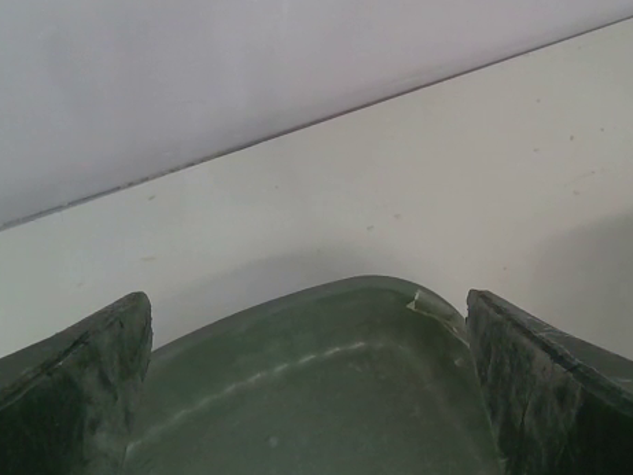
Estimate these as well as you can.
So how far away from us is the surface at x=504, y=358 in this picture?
That's 122 millimetres.
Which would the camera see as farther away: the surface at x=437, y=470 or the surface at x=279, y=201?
The surface at x=279, y=201, I'd say.
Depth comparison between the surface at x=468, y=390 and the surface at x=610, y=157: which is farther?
The surface at x=610, y=157 is the more distant one.
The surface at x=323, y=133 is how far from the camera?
Close to 452 millimetres.
